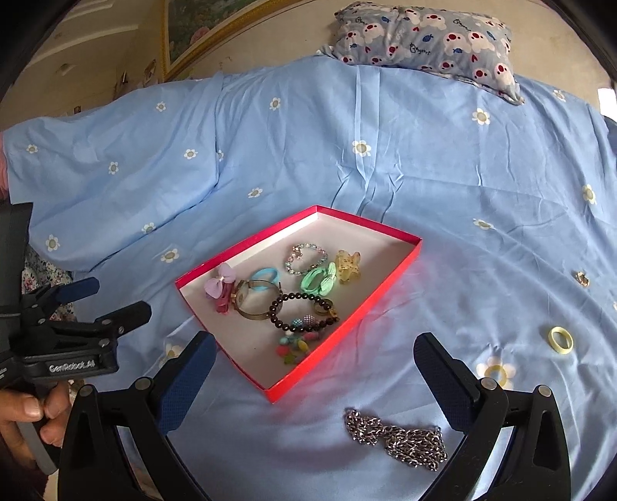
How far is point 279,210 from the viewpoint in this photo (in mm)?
551

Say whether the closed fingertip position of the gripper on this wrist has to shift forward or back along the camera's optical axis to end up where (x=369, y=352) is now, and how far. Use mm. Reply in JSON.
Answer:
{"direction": "forward", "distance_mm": 74}

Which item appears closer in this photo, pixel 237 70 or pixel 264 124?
pixel 264 124

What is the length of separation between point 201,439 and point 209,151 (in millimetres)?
880

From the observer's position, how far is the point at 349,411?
15.6 centimetres

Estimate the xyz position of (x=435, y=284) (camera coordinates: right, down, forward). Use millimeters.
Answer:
(152, 26, 270)

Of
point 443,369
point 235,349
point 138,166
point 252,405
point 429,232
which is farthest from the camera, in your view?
point 138,166

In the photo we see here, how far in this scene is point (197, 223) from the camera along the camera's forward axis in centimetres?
57.7

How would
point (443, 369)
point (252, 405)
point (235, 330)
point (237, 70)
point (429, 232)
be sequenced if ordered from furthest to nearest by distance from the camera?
point (237, 70) → point (429, 232) → point (235, 330) → point (252, 405) → point (443, 369)

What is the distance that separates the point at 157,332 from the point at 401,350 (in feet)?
1.00

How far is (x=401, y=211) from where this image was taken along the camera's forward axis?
1.396 feet

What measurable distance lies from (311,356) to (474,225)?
0.37 meters

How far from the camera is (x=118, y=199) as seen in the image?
529mm

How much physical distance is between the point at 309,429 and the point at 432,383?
4.46 inches

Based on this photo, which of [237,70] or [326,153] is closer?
[326,153]

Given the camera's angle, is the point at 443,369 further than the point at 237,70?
No

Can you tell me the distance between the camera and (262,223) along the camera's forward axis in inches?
19.36

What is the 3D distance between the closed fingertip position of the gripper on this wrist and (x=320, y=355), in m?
0.08

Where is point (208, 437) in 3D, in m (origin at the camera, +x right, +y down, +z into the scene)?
(-0.085, 0.140, 0.139)

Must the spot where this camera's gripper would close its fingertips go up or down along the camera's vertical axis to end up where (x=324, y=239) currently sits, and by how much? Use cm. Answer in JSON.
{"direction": "up", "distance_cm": 7.7}

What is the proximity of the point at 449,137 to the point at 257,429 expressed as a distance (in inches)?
24.43

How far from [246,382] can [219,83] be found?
1.10 m

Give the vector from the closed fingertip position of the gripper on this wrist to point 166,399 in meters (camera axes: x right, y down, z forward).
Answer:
(-0.049, 0.007, -0.073)

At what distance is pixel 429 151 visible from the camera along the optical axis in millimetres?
455

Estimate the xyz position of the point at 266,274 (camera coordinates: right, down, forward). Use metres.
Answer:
(-0.064, 0.015, 0.317)

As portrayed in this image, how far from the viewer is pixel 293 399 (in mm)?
172

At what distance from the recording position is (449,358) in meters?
0.08
